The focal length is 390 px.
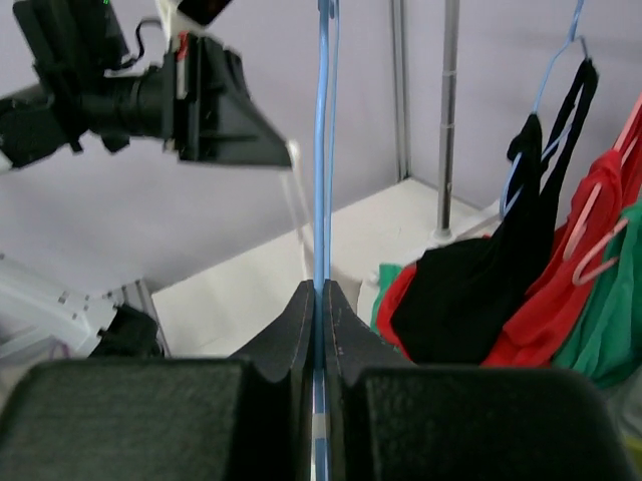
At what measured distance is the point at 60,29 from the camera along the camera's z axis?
0.306 metres

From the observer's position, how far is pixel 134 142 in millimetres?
732

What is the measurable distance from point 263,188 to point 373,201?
0.280 m

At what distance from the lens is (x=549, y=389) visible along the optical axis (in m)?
0.032

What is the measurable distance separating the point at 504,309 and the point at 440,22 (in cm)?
62.9

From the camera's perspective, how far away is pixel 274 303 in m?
0.742

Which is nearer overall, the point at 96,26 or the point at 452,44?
the point at 96,26

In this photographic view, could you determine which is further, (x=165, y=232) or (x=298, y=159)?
(x=165, y=232)

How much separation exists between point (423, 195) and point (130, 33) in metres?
0.701

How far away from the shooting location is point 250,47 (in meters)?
0.762

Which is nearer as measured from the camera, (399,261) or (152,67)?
(152,67)

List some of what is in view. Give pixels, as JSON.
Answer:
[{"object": "light-blue wire hanger", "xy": [319, 151]}]

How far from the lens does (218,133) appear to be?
0.317 meters

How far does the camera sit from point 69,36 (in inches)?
12.13

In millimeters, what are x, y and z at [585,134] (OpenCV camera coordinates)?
(443, -187, 652)

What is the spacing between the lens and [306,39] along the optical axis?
810mm

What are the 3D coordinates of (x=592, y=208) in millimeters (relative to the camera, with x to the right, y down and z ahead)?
(213, -29, 306)

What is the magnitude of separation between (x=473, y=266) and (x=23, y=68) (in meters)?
0.757
